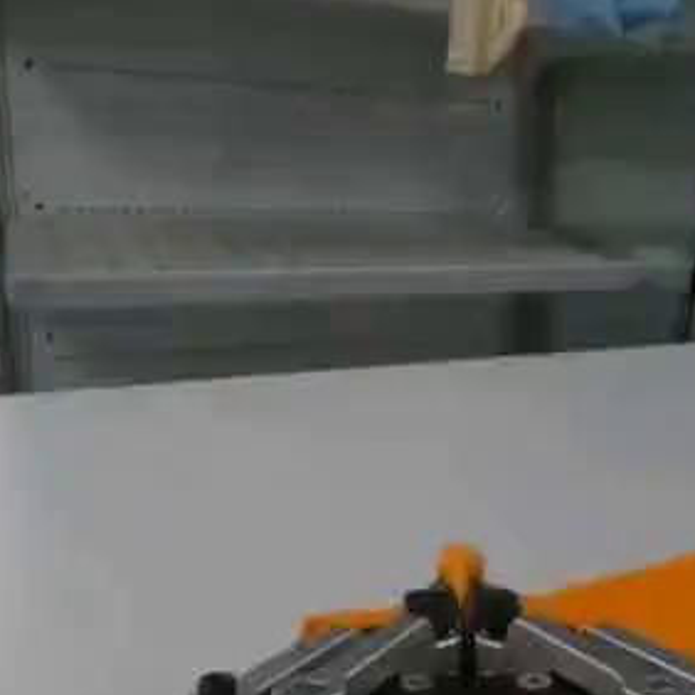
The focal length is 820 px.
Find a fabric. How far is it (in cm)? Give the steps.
Position in the image: (489, 16)
Opposite edges: (451, 5), (528, 9)
Apparent size = √((528 - 451)² + (9 - 5)²) = 77 px
True size ≈ 9.9 cm
Depth = focal length × true size / apparent size = 820 × 9.9 / 77 = 105.4 cm
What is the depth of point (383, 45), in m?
1.34
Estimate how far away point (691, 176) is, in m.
1.18
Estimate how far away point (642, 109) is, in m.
1.25
